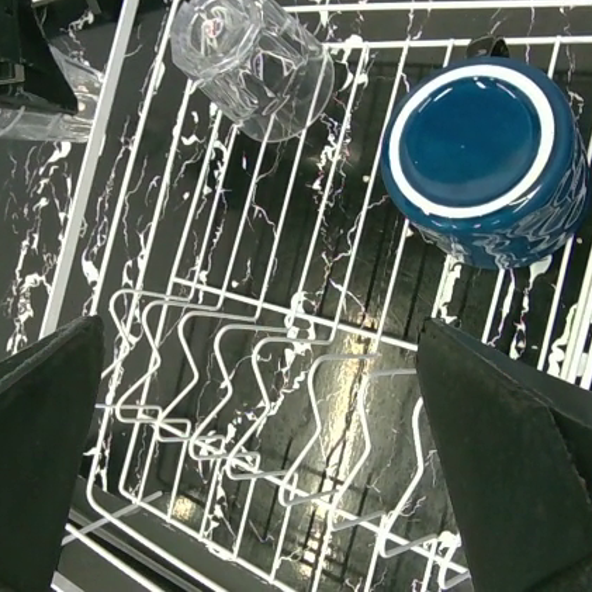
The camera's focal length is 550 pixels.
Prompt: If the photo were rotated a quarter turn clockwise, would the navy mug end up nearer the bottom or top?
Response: bottom

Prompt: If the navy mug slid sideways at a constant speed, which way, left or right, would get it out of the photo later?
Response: left

